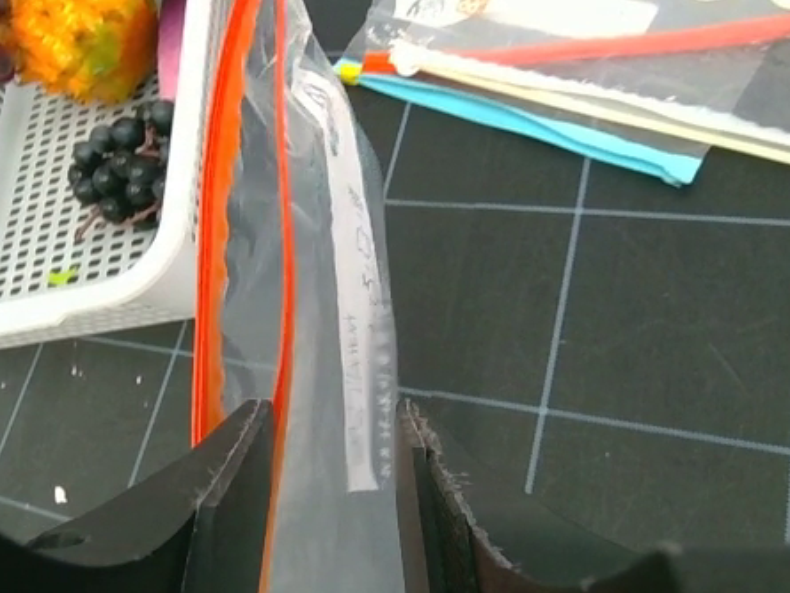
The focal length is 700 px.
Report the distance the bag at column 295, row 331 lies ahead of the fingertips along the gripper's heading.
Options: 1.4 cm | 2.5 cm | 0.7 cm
2.5 cm
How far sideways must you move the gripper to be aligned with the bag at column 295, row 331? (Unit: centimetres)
0.9 cm to the left
